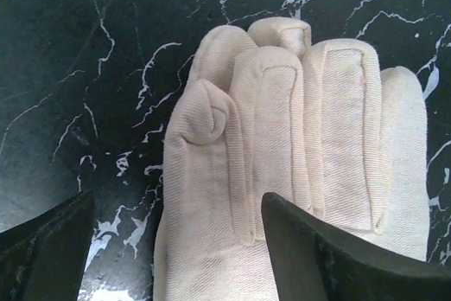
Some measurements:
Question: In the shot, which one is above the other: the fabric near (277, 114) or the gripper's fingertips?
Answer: the fabric near (277, 114)

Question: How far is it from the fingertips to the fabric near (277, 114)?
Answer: 5.7 centimetres

